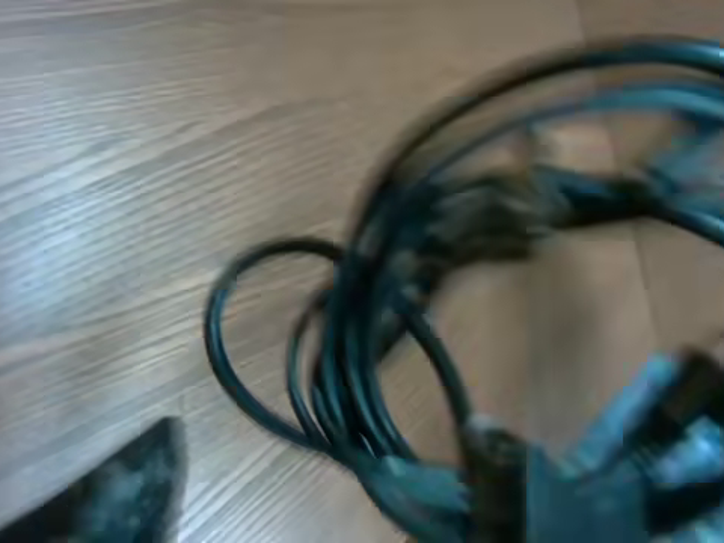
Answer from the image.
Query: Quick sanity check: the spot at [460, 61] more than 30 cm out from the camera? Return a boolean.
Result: True
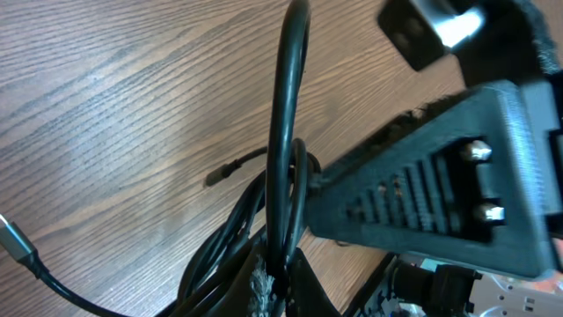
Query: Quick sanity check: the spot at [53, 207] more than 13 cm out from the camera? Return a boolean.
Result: True
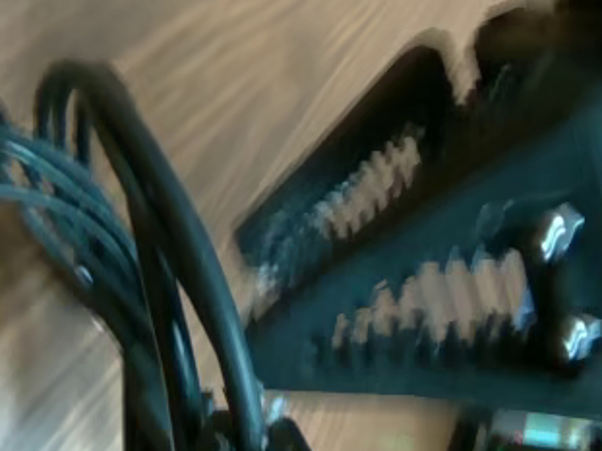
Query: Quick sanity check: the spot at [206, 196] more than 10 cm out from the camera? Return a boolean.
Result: True
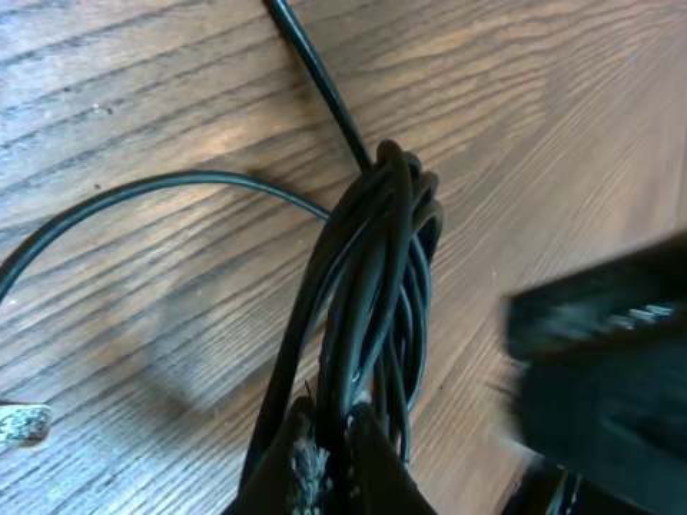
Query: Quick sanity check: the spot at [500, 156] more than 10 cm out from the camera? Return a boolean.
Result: True
